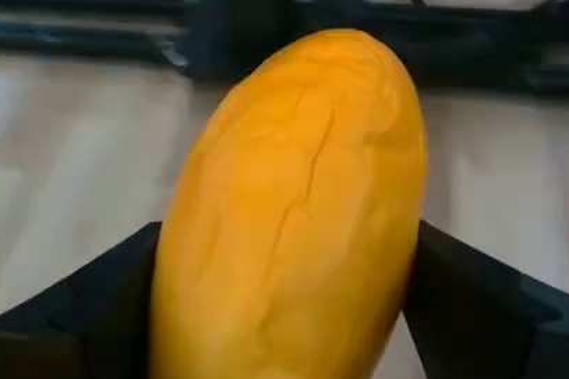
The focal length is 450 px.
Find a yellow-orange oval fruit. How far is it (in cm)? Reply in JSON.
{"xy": [292, 215], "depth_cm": 7.4}
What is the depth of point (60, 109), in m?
0.320
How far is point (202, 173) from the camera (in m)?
0.085
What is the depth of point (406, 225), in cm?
8.5
